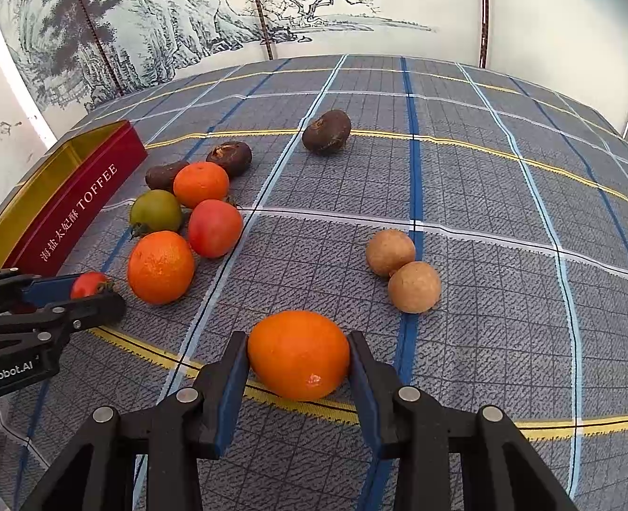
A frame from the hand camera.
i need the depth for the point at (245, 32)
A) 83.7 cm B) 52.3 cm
B)
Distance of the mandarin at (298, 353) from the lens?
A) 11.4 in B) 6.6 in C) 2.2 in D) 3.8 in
D)
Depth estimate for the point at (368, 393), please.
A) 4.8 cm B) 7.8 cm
B)
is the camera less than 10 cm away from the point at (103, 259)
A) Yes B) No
B)
